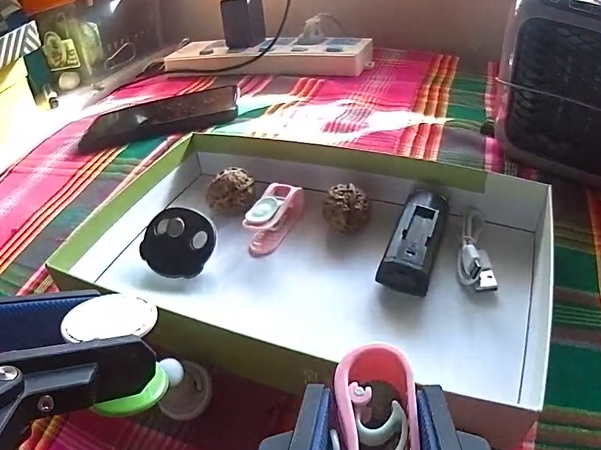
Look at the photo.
I need the phone at the power strip. Do I move it left or right in the picture?
=> right
Up or down in the image: which way must the pink clip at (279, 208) move to reach the phone?
=> up
Judging by the photo, is the phone more to the left or more to the right than the small heater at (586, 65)?
=> left
